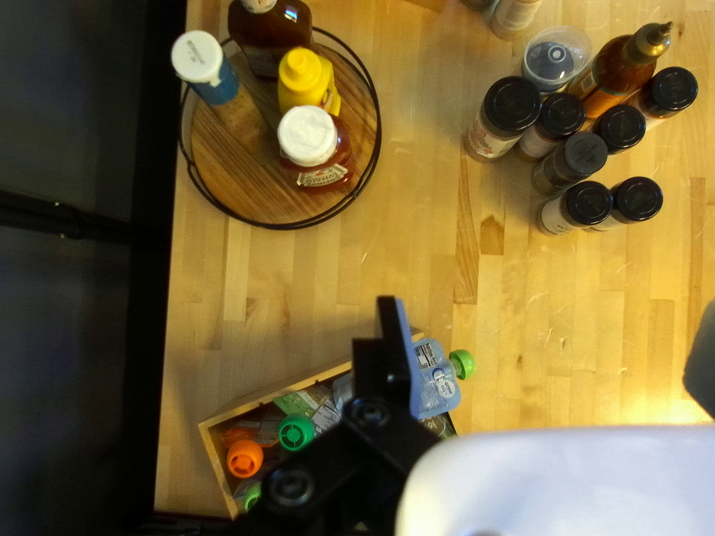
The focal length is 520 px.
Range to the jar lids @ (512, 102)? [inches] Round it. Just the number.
20
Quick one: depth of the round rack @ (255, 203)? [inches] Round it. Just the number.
25
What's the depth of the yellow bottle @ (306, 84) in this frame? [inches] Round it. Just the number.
19
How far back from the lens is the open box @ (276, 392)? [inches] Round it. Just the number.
21
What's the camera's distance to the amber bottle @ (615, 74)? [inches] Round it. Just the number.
21
